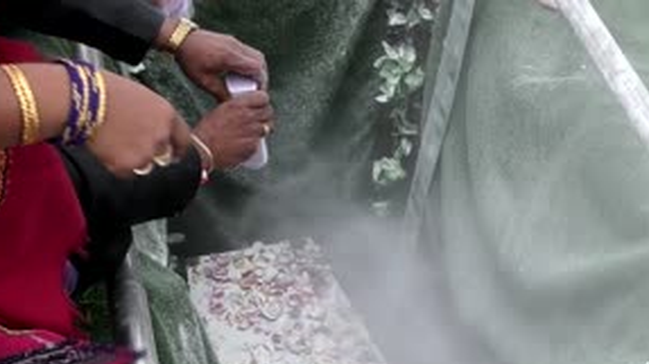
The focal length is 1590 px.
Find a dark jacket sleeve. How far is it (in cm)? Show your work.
Position in the image: (123, 206)
Edge pixels: (75, 261), (195, 150)
Size in the image = sqrt((195 - 75)^2 + (261 - 150)^2) = 163 px
Real size ≈ 16.0 cm
Depth = focal length * real size / size in the image = 1590 * 16.0 / 163 = 156.1 cm
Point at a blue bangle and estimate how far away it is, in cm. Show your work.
Position in the image: (80, 102)
Edge pixels: (80, 143), (82, 64)
Size in the image = sqrt((82 - 80)^2 + (143 - 64)^2) = 79 px
Real size ≈ 6.3 cm
Depth = focal length * real size / size in the image = 1590 * 6.3 / 79 = 126.8 cm
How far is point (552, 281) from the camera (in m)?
1.856
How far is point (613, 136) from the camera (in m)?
1.719
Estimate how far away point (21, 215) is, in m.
1.373
